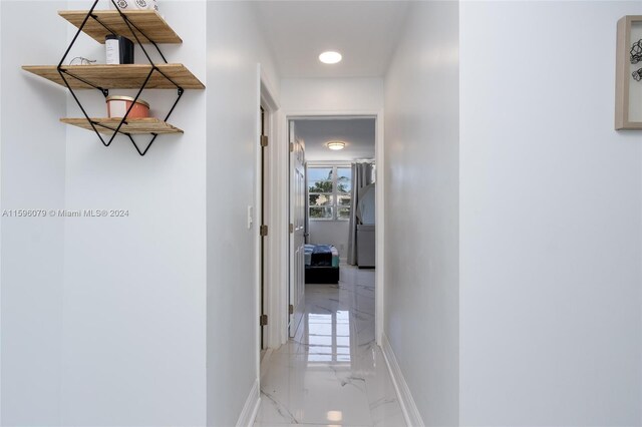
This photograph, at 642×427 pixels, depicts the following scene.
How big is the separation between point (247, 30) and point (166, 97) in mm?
823

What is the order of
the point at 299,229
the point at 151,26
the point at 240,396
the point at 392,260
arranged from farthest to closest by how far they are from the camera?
1. the point at 299,229
2. the point at 392,260
3. the point at 240,396
4. the point at 151,26

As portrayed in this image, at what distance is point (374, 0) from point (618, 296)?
1.84 metres

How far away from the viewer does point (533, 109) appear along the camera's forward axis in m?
1.28

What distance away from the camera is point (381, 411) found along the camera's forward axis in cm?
213

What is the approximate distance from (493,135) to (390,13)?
50.1 inches

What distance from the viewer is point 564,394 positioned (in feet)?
4.30

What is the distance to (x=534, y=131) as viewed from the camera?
4.21ft

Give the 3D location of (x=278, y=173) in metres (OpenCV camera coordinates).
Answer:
(-0.37, -0.34, 3.09)

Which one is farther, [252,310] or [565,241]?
[252,310]

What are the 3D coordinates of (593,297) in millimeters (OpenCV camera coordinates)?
(996, 306, 1302)

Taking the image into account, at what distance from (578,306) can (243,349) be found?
1.54m

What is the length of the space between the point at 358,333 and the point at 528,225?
248 centimetres

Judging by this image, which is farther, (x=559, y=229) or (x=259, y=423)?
(x=259, y=423)

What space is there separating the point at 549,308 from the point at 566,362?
8.3 inches

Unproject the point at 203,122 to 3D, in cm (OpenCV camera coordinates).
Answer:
(-45, -35, 136)

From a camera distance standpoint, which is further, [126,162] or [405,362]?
[405,362]

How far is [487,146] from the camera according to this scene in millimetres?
1276

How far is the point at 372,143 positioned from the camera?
6539 millimetres

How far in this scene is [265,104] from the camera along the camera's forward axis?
2840 millimetres

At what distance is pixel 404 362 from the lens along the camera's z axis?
2.18 m

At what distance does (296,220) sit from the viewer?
3.54m

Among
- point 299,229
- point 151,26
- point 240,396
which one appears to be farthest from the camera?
point 299,229
